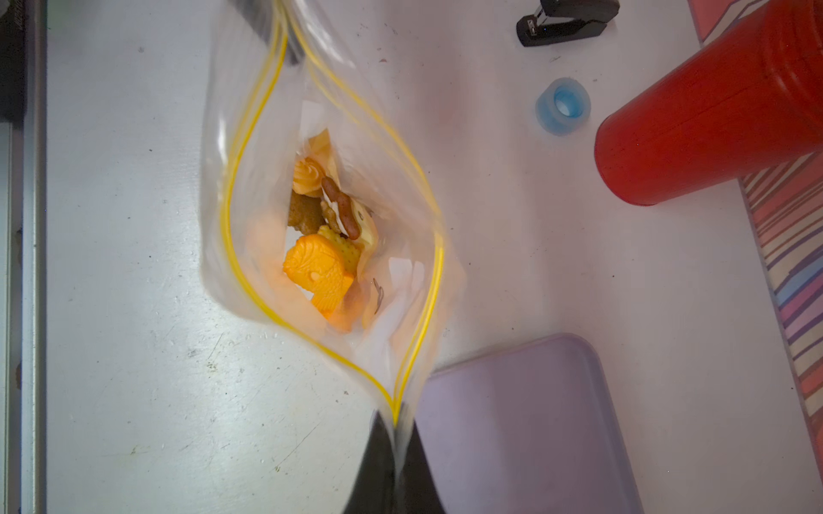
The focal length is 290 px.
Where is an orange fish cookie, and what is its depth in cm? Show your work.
Location: (315, 263)
Edge pixels: (296, 243), (344, 296)
Size in pixels = sqrt((344 - 296)^2 + (296 - 243)^2) = 72 px
Real size: about 4.5 cm
Depth = focal length * real size / size in pixels = 290 * 4.5 / 72 = 18.1 cm
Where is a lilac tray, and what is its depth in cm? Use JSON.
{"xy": [518, 427], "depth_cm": 26.7}
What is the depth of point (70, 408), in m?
0.215
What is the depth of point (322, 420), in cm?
24.2
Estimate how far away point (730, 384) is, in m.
0.312
